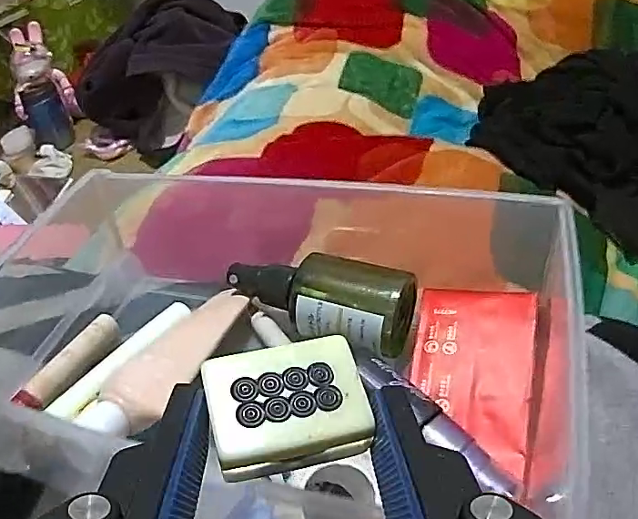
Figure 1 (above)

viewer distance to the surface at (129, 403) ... 21.8cm
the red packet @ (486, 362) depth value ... 23.1cm
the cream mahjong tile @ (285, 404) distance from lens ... 11.1cm
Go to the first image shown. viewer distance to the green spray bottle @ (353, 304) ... 24.8cm
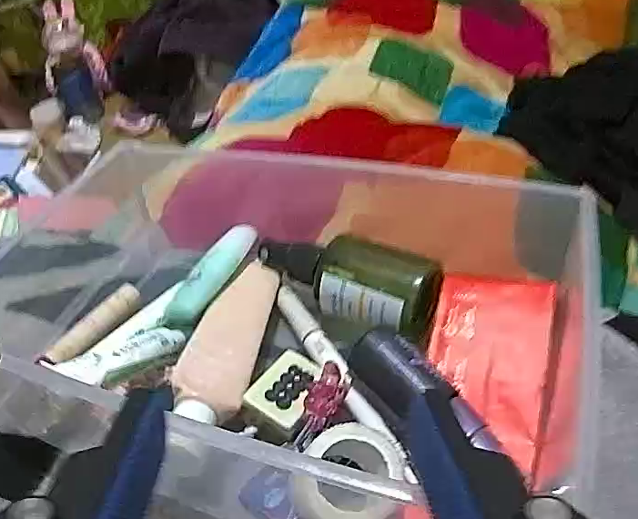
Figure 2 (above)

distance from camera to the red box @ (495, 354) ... 23.1cm
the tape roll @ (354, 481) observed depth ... 13.9cm
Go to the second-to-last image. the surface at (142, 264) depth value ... 33.6cm
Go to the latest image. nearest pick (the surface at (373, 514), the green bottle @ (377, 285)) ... The surface at (373, 514)
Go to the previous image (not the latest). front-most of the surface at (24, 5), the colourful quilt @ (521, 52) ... The colourful quilt @ (521, 52)
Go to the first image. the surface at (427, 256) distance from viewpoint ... 26.9cm
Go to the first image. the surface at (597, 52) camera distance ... 64.0cm
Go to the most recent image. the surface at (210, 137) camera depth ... 62.1cm
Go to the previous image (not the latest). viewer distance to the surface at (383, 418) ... 10.6cm
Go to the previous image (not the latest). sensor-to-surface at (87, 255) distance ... 30.2cm
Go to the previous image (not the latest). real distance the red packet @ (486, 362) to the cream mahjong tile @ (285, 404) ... 14.4cm
